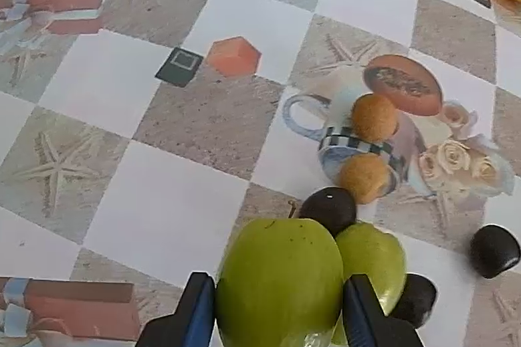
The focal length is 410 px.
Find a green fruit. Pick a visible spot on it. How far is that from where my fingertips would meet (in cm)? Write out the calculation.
Where the fingertips would meet: at (273, 282), depth ≈ 13.1 cm
Green fruit: at (279, 279), depth ≈ 10.8 cm
Forward = object depth - fingertip depth = 10.8 - 13.1 = -2.3 cm
Right of the fingertips ≈ 0.2 cm
Down from the fingertips ≈ -0.7 cm
Total distance = √(forward² + right² + down²) = √((-2.3)² + 0.2² + (-0.7)²) = 2.4 cm
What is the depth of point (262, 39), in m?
0.238
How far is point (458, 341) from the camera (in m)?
0.186
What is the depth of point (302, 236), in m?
0.117
